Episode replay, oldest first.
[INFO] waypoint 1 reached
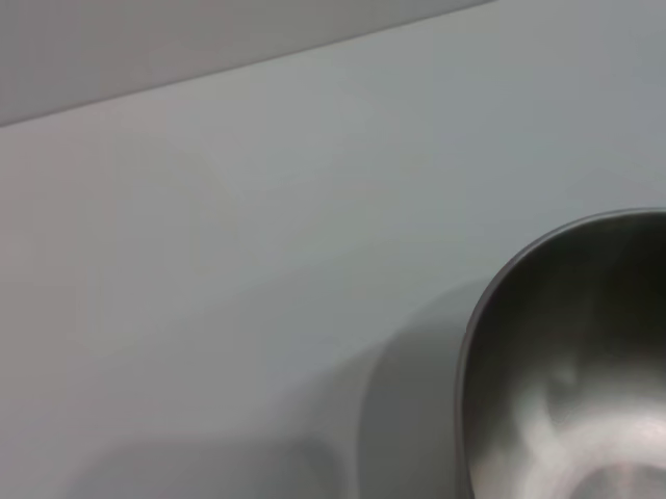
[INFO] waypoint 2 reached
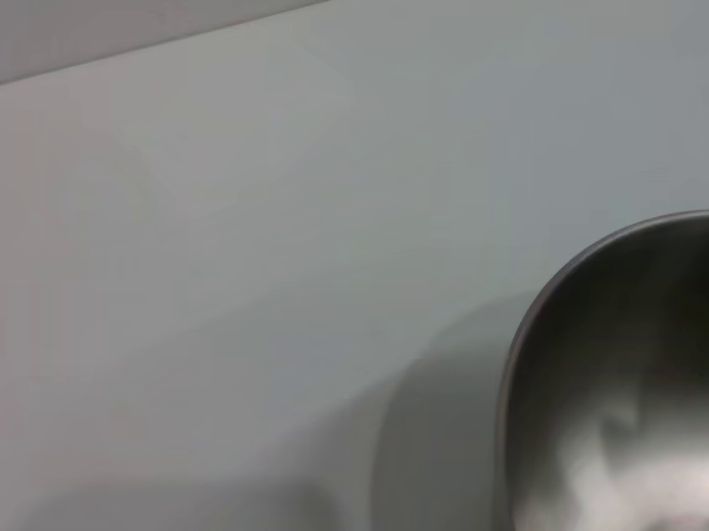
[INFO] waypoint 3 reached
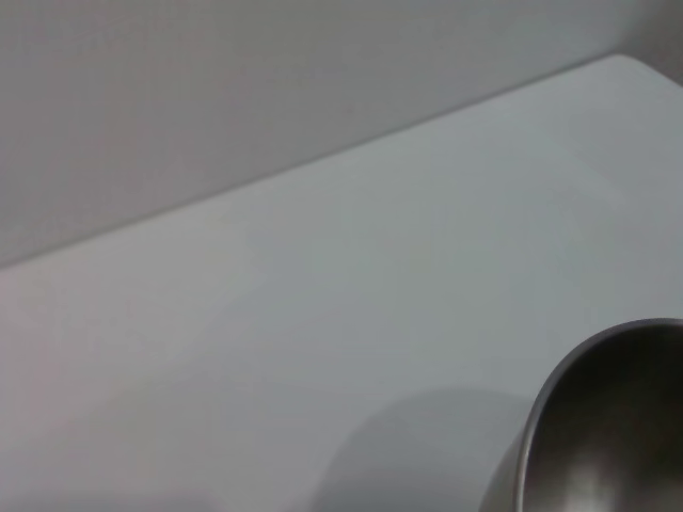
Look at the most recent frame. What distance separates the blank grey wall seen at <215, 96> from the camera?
About 386 mm.
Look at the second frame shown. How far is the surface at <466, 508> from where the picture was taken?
It's 276 mm away.
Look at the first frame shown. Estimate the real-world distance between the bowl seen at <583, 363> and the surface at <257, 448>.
That's roughly 142 mm.
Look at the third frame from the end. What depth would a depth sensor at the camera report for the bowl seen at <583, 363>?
Maybe 270 mm.
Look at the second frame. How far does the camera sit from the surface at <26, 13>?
Around 365 mm.
